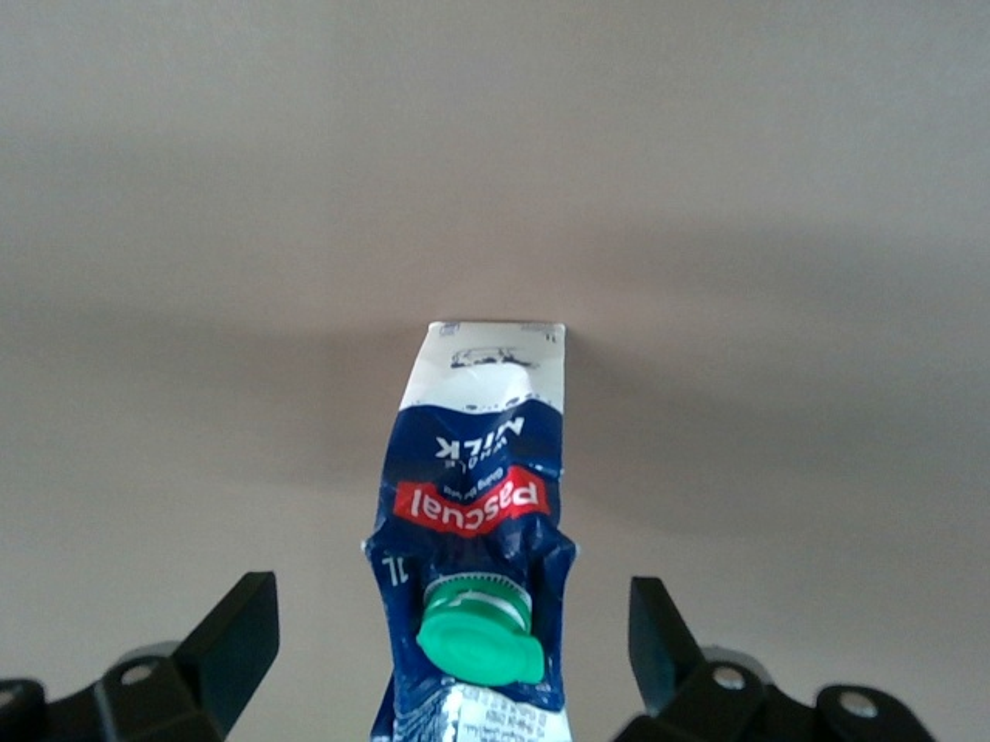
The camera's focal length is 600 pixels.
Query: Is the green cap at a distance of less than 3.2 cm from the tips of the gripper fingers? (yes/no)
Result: Yes
